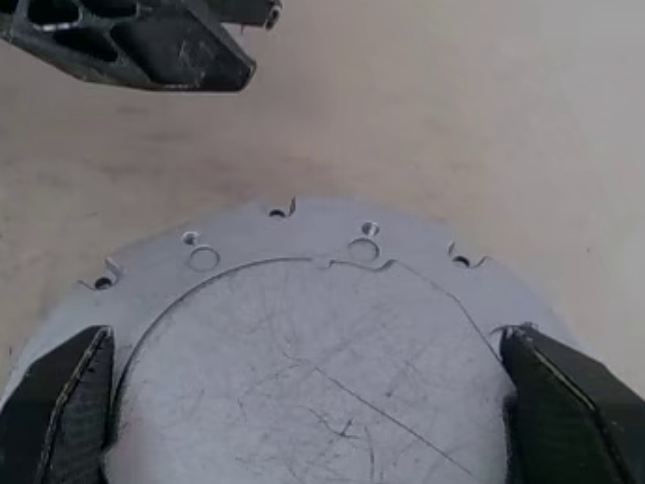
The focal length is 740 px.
**Depth to pixel (x=148, y=400), please. Reply in plain English.**
Somewhere near 3.8 inches.

**Estimate how far from the lens the motor housing @ (x=311, y=434) is. Reply in plain English.**
Its depth is about 3.8 inches.

**Along the viewing direction, how far away is pixel (x=126, y=286)? Reply in plain English.**
I'd estimate 4.3 inches.

**What's the camera's distance to pixel (x=301, y=331)? Reply in plain English.**
About 4.2 inches.

**I'd like to know the distance between pixel (x=421, y=436) and the motor housing @ (x=311, y=434). Reply in plain English.**
The distance is about 0.6 inches.

**Guess how far pixel (x=126, y=0) is from the lens. Reply in plain English.**
Roughly 4.1 inches from the viewpoint.

**how far is it pixel (x=126, y=0) to pixel (x=520, y=421)
Reply in plain English.**
They're about 3.1 inches apart.

